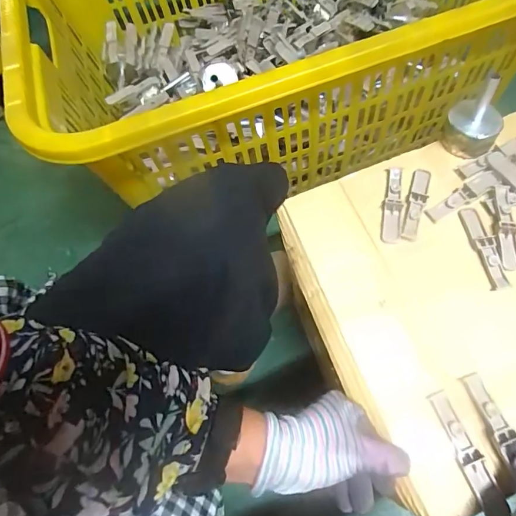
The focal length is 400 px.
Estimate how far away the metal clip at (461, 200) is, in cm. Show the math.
Opposite edges: (425, 216), (495, 177)
Physical span ≈ 9.4 cm
Span in pixels = √((495 - 425)² + (216 - 177)²) = 80 px
Depth = focal length · physical span / span in pixels = 400 · 9.4 / 80 = 47.0 cm
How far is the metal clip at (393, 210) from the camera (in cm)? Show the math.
Opposite edges: (397, 167), (387, 244)
Physical span ≈ 9.2 cm
Span in pixels = √((397 - 387)² + (244 - 167)²) = 78 px
Depth = focal length · physical span / span in pixels = 400 · 9.2 / 78 = 47.2 cm
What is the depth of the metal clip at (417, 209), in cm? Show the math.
Opposite edges: (424, 170), (406, 240)
Physical span ≈ 8.6 cm
Span in pixels = √((424 - 406)² + (240 - 170)²) = 72 px
Depth = focal length · physical span / span in pixels = 400 · 8.6 / 72 = 47.8 cm
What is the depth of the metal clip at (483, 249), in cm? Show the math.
Opposite edges: (464, 207), (503, 288)
Physical span ≈ 9.9 cm
Span in pixels = √((503 - 464)² + (288 - 207)²) = 90 px
Depth = focal length · physical span / span in pixels = 400 · 9.9 / 90 = 44.0 cm
